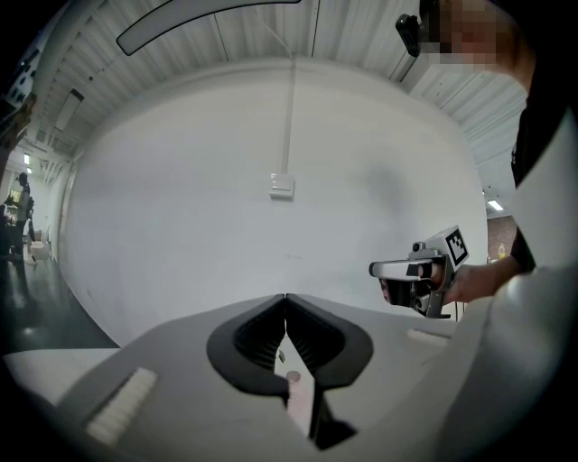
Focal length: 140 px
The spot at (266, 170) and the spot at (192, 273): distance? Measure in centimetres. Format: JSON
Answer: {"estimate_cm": 53.1}
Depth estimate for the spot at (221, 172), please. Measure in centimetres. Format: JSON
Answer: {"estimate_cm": 52.6}
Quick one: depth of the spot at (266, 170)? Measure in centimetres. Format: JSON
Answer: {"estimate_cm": 52.9}
